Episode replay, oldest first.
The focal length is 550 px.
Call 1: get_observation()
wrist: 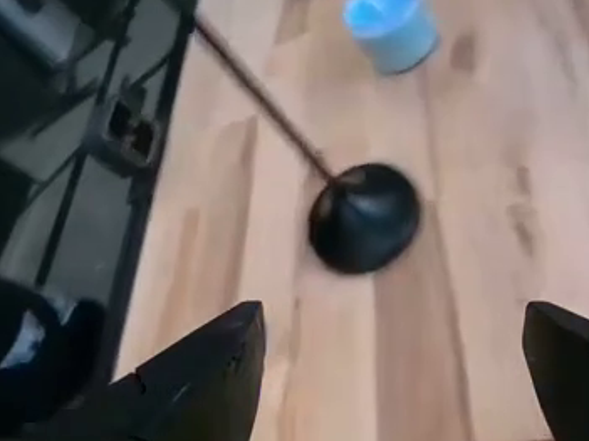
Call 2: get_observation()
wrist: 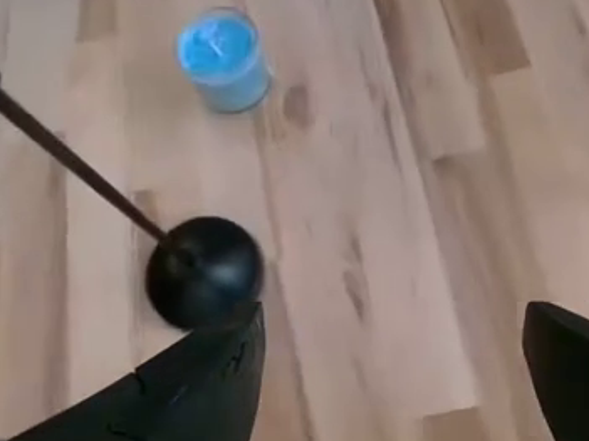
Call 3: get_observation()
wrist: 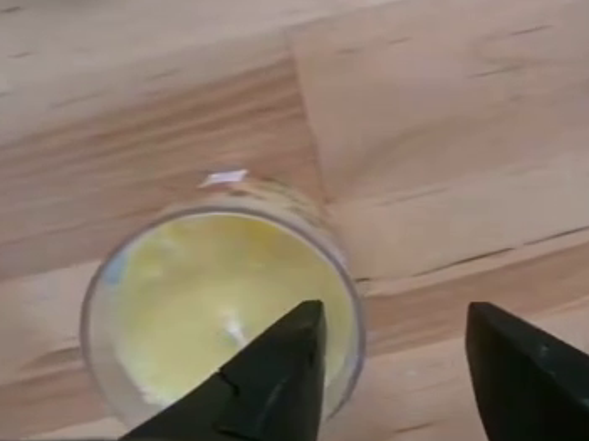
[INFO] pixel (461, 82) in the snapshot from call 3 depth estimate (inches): 5.0
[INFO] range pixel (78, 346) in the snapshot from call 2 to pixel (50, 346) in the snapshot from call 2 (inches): 0.7
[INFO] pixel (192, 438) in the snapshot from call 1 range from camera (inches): 2.8
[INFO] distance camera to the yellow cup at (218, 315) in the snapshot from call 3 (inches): 5.1
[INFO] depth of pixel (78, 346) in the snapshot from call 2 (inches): 13.0
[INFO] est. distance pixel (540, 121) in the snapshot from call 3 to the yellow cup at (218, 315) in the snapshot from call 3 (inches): 3.6
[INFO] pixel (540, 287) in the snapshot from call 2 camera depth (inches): 11.4
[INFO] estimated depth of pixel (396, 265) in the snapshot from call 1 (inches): 11.2
